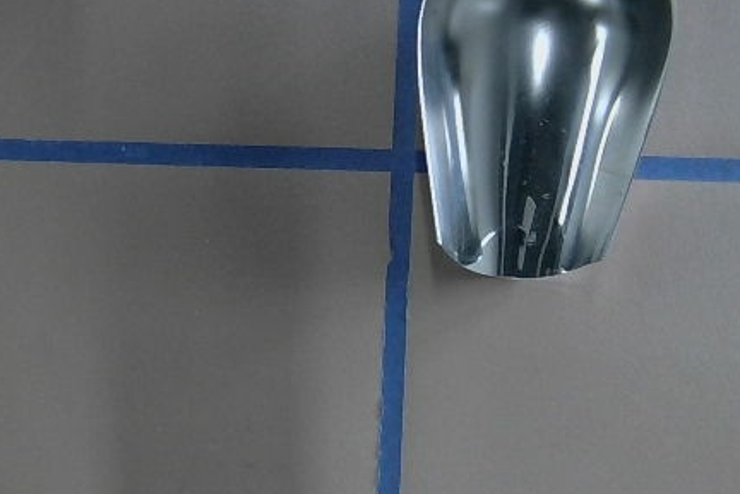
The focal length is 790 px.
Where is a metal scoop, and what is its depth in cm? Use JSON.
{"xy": [545, 30], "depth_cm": 31.2}
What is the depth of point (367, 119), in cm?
35.3
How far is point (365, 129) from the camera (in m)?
0.353
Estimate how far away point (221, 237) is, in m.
0.358
